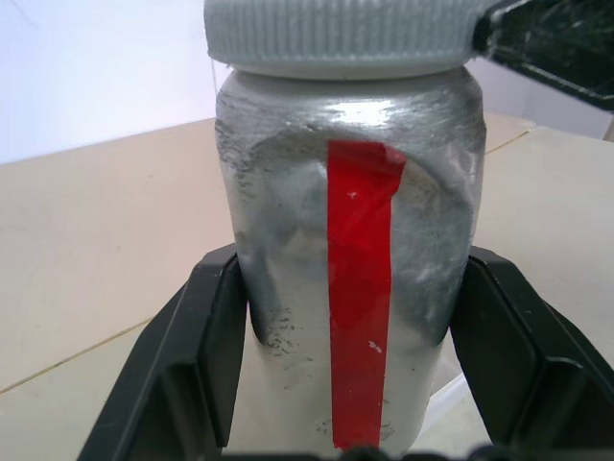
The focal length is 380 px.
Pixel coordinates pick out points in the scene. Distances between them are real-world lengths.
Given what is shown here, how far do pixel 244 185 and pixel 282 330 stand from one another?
3.2cm

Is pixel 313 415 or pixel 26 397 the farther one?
pixel 26 397

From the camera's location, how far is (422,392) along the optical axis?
0.089 metres

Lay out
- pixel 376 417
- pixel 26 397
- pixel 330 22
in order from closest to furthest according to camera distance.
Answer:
pixel 330 22
pixel 376 417
pixel 26 397

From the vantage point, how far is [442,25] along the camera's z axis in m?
0.053

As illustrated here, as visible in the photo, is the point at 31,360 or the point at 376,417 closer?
the point at 376,417

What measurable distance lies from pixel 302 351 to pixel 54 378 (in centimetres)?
22.6

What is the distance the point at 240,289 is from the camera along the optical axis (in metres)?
0.087

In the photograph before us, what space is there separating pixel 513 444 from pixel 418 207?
4.7 cm

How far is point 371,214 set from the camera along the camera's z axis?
2.41 inches

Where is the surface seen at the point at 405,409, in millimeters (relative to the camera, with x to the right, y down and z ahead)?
(23, 42, 88)

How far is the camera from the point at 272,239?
0.224ft

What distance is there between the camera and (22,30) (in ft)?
1.584

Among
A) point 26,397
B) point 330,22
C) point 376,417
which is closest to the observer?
point 330,22

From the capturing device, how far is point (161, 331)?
6.6 cm

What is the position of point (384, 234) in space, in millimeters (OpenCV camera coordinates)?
(13, 0, 63)

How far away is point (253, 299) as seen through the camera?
0.082 m

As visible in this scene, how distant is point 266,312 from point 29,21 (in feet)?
1.995

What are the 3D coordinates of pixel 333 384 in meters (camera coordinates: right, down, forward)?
(0.006, 0.032, 0.080)

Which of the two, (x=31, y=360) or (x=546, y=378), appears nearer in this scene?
(x=546, y=378)

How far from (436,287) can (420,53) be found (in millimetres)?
41

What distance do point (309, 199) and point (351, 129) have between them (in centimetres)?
1.3

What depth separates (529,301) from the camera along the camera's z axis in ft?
0.224
